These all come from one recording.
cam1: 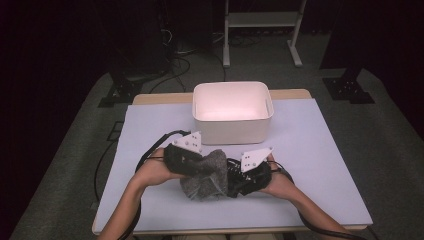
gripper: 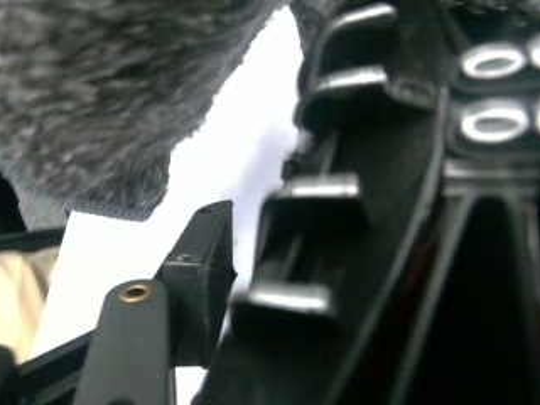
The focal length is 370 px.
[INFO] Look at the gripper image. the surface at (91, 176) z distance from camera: 6.7 centimetres
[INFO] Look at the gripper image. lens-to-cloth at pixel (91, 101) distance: 5.4 centimetres
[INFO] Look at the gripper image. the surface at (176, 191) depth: 21.3 centimetres
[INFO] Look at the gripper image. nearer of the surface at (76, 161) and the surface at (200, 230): The surface at (76, 161)
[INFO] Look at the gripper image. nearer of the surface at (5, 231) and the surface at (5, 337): The surface at (5, 337)
